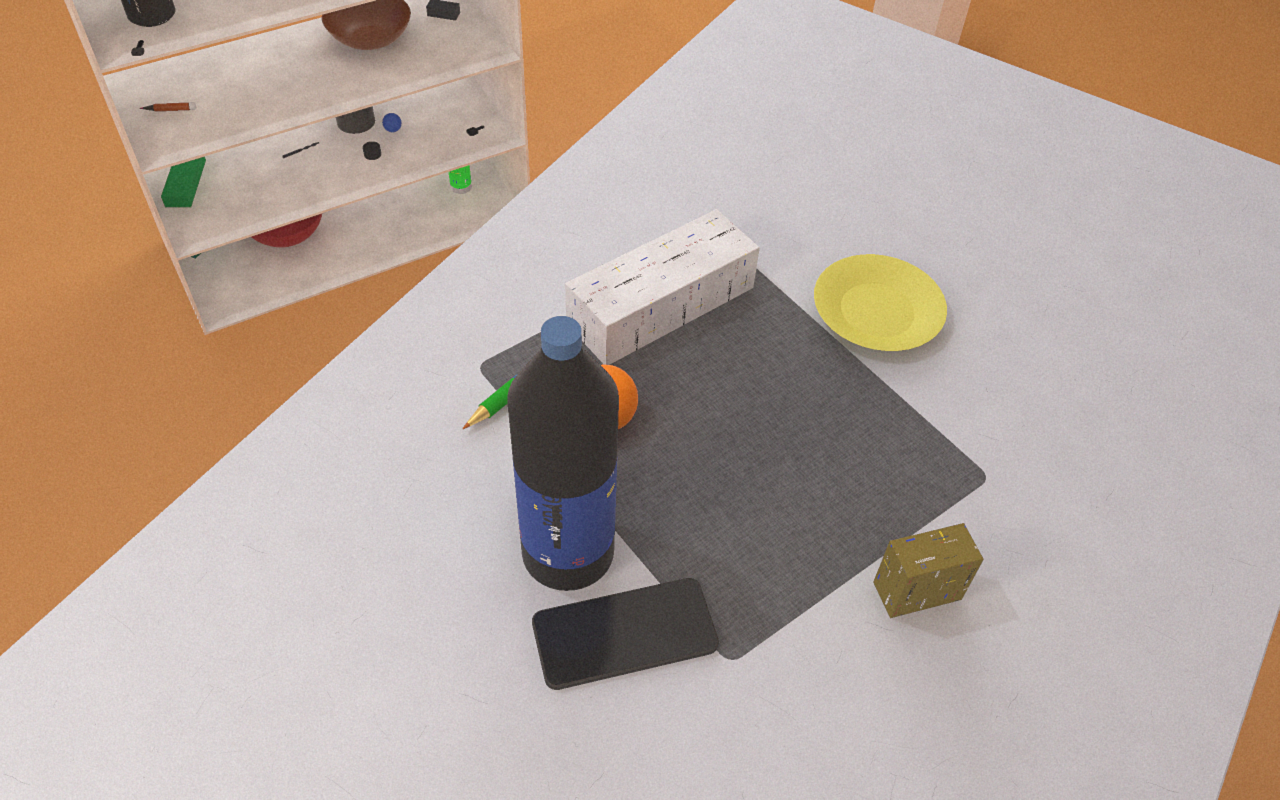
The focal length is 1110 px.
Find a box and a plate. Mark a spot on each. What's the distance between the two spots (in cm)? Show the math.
Box: pixel (661, 285), depth ≈ 118.7 cm
Plate: pixel (880, 302), depth ≈ 126.7 cm
Difference in the image plane ≈ 25.2 cm
Depth difference = 126.7 - 118.7 = 8.0 cm
Distance = sqrt(difference in the image plane^2 + depth difference^2) = sqrt(25.2^2 + 8.0^2) = 26.4 cm
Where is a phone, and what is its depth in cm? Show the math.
Location: (623, 633)
Opposite edges: (538, 652), (709, 613)
Apparent size = sqrt((709 - 538)^2 + (652 - 613)^2) = 175 px
Actual size ≈ 15.9 cm
Distance from the camera = focal length * actual size / apparent size = 1110 * 15.9 / 175 = 100.9 cm
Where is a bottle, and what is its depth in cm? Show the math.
Location: (565, 459)
Opposite edges: (512, 453), (616, 453)
Apparent size = 616 - 512 = 104 px
Actual size ≈ 8.3 cm
Distance from the camera = focal length * actual size / apparent size = 1110 * 8.3 / 104 = 88.6 cm
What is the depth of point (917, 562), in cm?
97.3
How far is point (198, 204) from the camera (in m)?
2.166
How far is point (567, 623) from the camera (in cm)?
99.9
